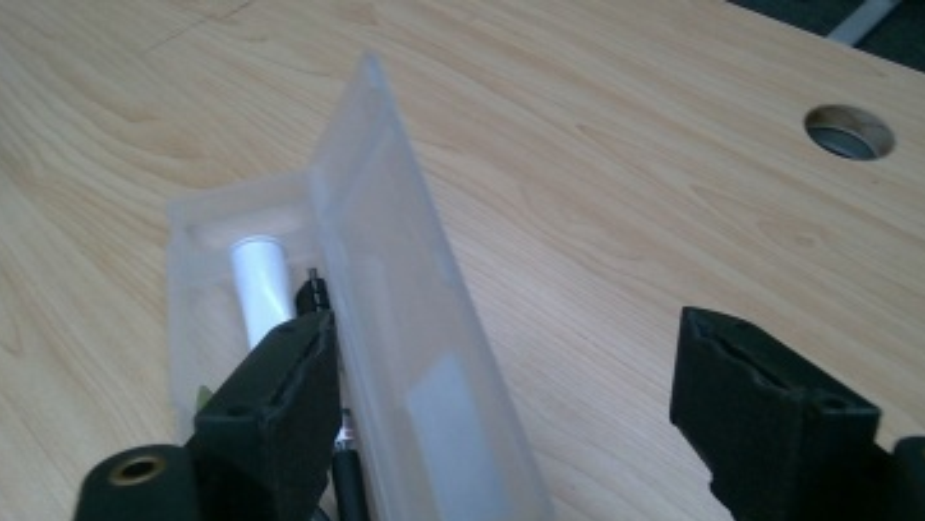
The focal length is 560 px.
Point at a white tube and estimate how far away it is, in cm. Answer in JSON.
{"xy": [264, 282], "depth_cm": 25.6}
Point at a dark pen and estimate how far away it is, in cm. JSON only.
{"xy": [348, 481], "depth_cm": 21.5}
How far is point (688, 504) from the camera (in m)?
0.211
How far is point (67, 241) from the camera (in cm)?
28.7
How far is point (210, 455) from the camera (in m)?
0.067
